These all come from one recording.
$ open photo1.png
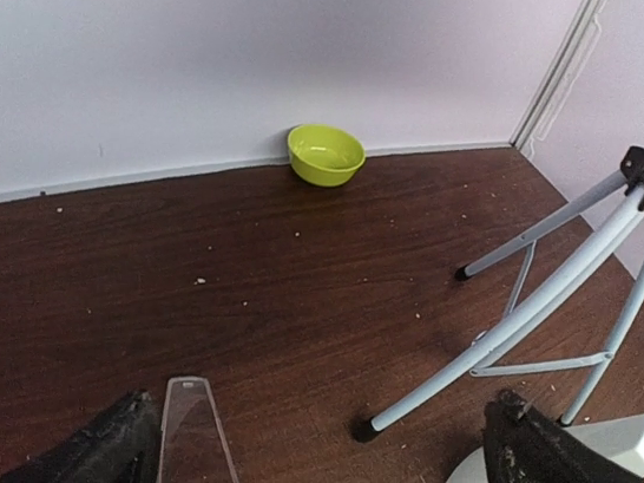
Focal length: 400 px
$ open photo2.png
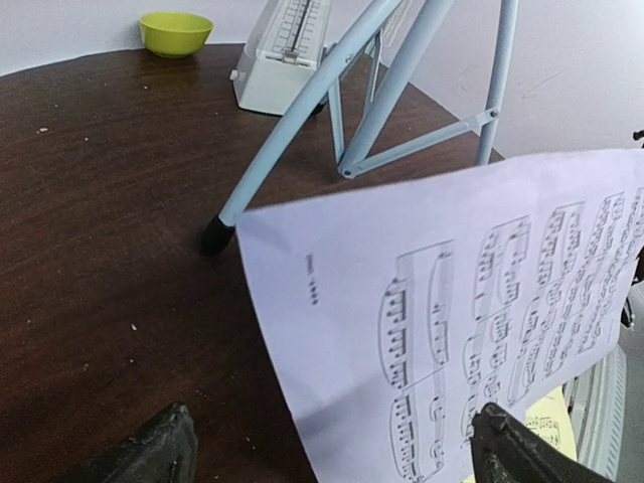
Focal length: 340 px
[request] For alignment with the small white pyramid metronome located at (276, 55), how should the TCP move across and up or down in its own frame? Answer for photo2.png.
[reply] left by 6.6cm, up by 15.1cm
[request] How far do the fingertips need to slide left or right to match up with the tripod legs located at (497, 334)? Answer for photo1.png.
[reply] right by 12.5cm
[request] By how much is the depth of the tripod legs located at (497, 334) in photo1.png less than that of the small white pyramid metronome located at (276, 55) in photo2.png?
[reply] 8.9cm
